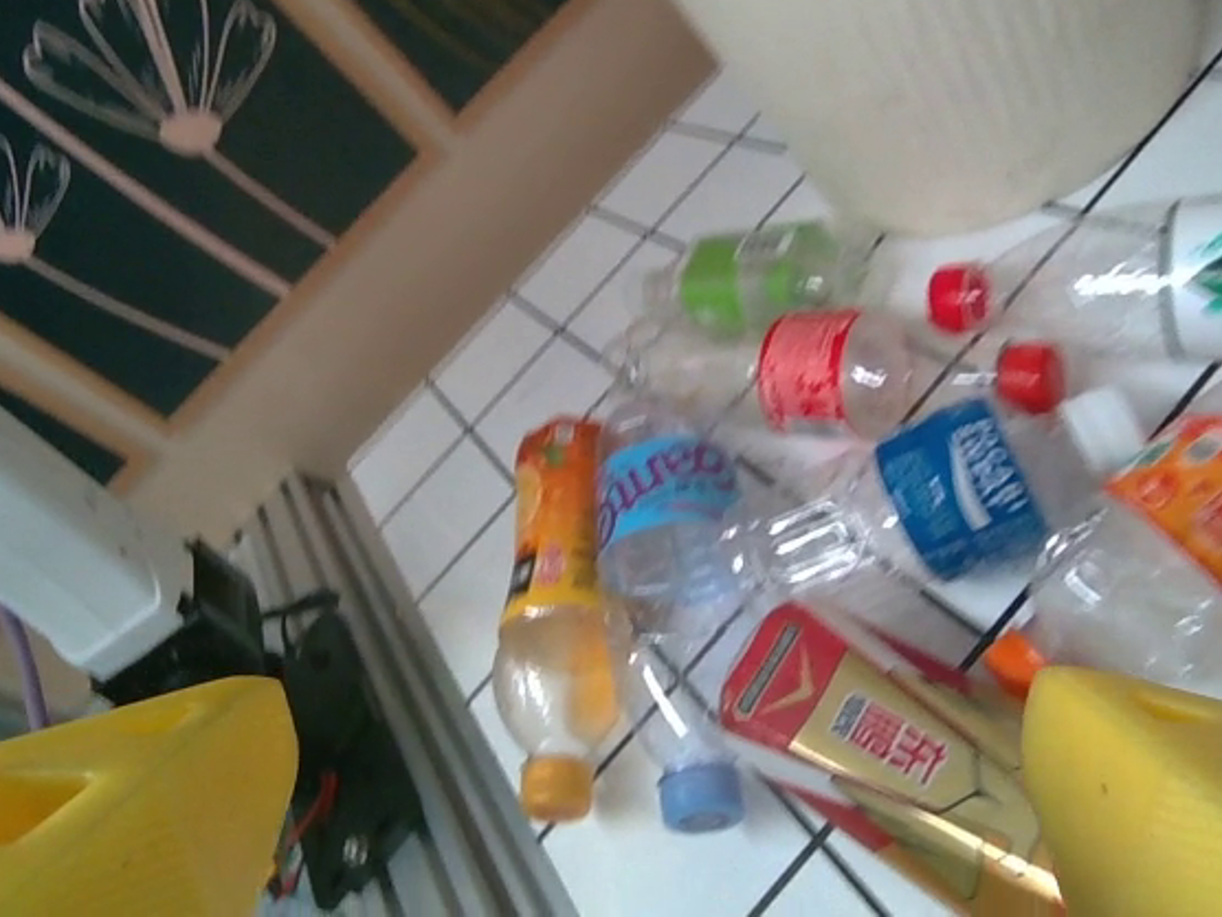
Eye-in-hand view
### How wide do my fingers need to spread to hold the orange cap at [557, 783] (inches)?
1.2 inches

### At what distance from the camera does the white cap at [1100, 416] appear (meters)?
0.311 meters

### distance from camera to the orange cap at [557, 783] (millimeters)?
362 millimeters

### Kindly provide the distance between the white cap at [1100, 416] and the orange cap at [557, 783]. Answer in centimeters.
25.8 centimeters

